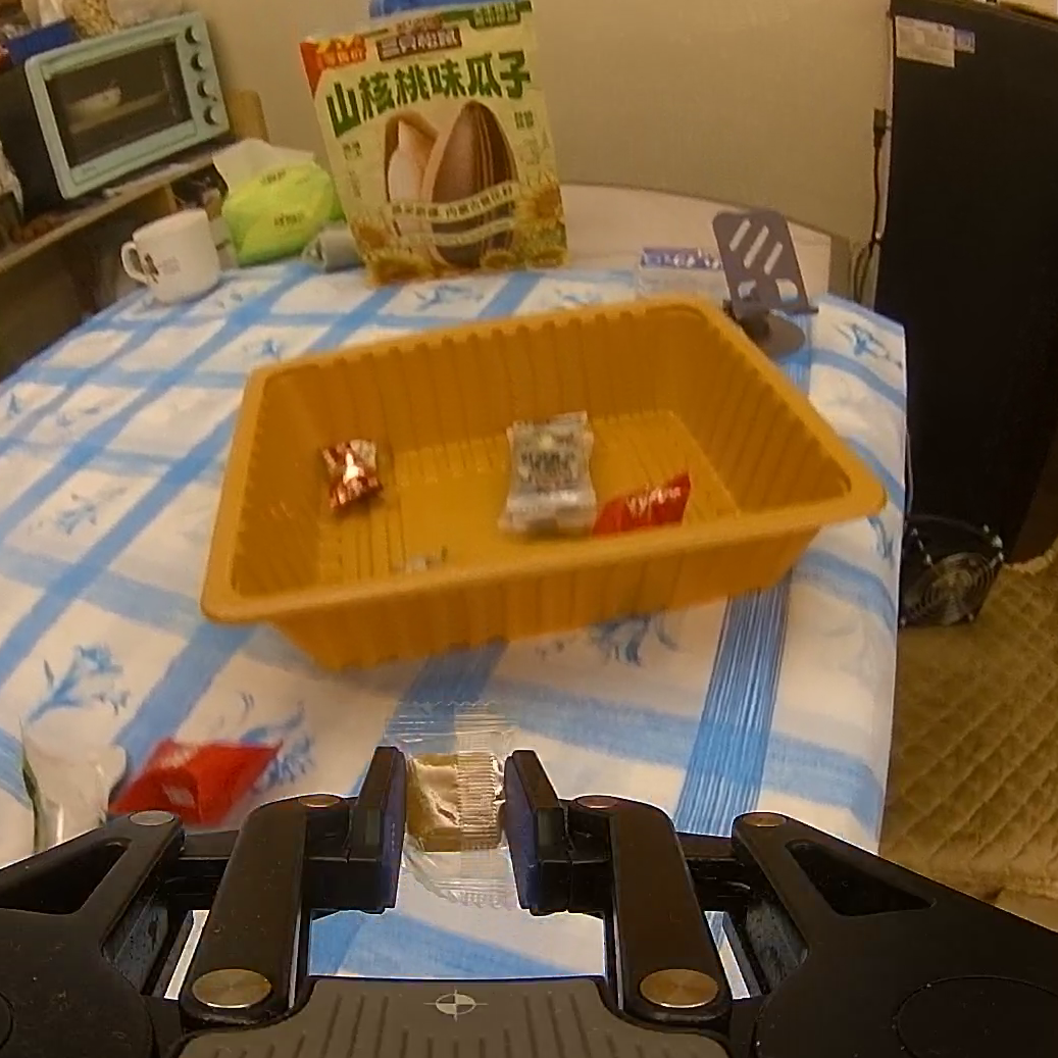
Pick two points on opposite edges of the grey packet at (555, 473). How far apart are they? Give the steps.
Real size ≈ 4.1 cm
Edges: (510, 473), (590, 473)
Size in the image = 590 - 510 = 80 px
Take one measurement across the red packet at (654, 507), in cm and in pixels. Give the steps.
Real size ≈ 4.9 cm
Edges: (592, 531), (690, 494)
Size in the image = √((690 - 592)² + (531 - 494)²) = 105 px
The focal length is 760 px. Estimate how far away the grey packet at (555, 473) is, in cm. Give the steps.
Depth = focal length · real size / size in the image = 760 · 4.1 / 80 = 38.9 cm
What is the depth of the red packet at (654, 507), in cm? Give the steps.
Depth = focal length · real size / size in the image = 760 · 4.9 / 105 = 35.5 cm
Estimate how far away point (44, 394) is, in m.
0.639
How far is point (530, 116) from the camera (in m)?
0.557
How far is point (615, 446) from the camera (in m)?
0.433
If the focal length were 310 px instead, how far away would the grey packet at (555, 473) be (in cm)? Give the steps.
Depth = focal length · real size / size in the image = 310 · 4.1 / 80 = 15.9 cm
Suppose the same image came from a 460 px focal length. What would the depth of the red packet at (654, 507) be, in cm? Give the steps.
Depth = focal length · real size / size in the image = 460 · 4.9 / 105 = 21.5 cm
